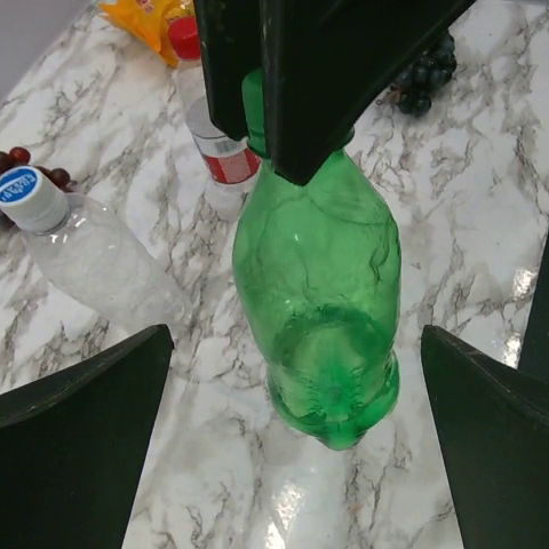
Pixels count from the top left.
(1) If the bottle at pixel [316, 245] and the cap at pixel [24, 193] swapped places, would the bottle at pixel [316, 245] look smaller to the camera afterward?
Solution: Yes
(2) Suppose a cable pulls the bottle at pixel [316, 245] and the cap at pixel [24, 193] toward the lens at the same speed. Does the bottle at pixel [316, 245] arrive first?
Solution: Yes
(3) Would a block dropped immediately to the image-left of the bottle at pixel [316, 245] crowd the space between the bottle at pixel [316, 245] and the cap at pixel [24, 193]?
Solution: Yes
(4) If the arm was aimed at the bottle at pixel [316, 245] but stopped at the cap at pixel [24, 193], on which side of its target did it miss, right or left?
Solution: Left
